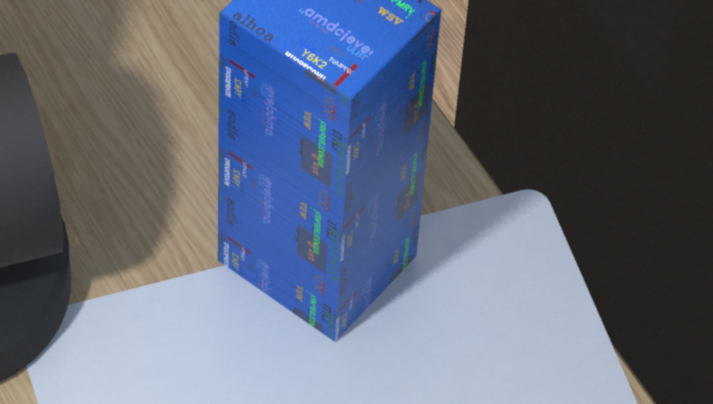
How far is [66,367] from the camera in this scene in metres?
1.58

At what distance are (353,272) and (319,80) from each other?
0.517 ft

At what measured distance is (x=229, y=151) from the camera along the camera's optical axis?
1.53 meters

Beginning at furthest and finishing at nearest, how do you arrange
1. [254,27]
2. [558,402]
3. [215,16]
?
[215,16] > [558,402] > [254,27]

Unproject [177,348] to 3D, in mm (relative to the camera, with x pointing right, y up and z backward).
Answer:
(-90, -74, -1589)

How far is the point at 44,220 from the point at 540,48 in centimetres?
78.1

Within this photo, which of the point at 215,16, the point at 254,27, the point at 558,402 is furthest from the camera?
the point at 215,16

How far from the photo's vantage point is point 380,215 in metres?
1.54

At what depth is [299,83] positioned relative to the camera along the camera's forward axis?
56.79 inches

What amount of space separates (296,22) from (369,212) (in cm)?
12.5

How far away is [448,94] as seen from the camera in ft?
8.56

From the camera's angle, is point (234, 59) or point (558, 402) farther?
point (558, 402)

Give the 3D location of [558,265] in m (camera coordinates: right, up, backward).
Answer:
(0.104, -0.033, -1.626)

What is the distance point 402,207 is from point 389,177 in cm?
4.3

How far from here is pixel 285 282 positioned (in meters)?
1.58

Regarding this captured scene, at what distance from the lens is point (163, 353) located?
5.205 feet

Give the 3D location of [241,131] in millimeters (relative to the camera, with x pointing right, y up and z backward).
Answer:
(-55, 34, -1509)

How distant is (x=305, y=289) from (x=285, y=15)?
0.18m

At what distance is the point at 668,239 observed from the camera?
84.89 inches

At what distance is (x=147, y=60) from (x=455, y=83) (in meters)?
0.95

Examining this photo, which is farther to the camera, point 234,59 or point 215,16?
point 215,16

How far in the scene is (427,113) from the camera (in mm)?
1517
